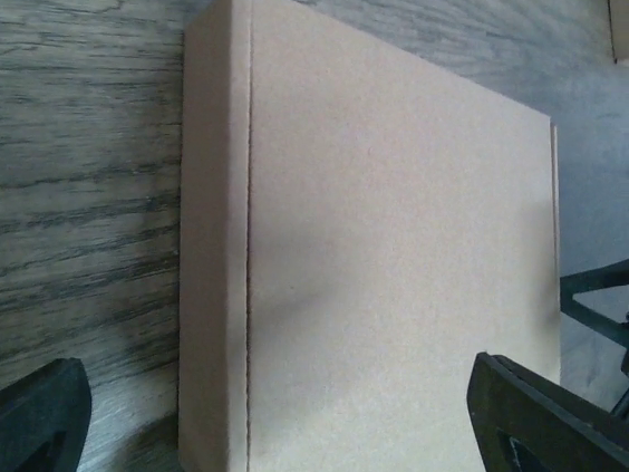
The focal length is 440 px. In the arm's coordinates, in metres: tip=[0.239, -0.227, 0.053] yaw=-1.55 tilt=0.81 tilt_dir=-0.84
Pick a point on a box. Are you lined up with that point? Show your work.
Box: at (369, 194)
Spot straight below the gripper: (238, 367)
Error right in the picture ~ 0.047 m
Error up in the picture ~ 0.046 m
Picture right, in the arm's axes = (cos(yaw), sin(yaw)) = (cos(-1.55), sin(-1.55)) = (0.021, -1.000)
Picture up, in the arm's axes = (-sin(yaw), cos(yaw)) = (1.000, 0.021)
Move = error right * picture right + error up * picture up = 0.047 * (0.021, -1.000) + 0.046 * (1.000, 0.021) = (0.047, -0.046) m
Target = tip + move = (0.239, -0.227) + (0.047, -0.046) = (0.286, -0.273) m
Length of the move = sqrt(0.047**2 + (-0.046)**2) = 0.066 m
Lined up (within 0.02 m)? 0.066 >= 0.02, so no
